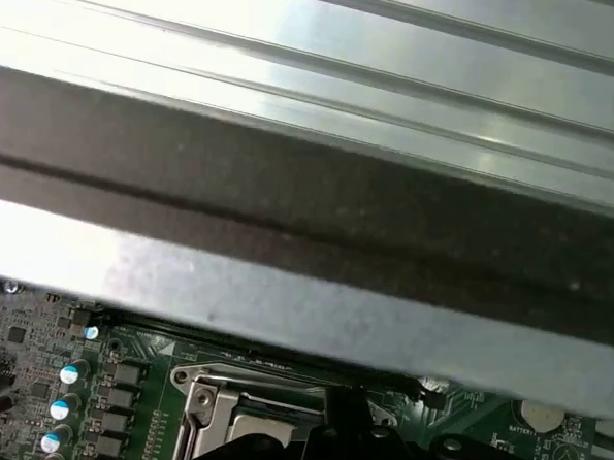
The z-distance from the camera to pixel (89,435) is 7 inches.
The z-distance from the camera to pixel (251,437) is 4 inches.
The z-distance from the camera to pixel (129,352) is 7 inches.
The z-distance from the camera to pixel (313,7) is 8 inches.
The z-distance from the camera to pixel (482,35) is 8 inches.
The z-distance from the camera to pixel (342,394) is 5 inches.
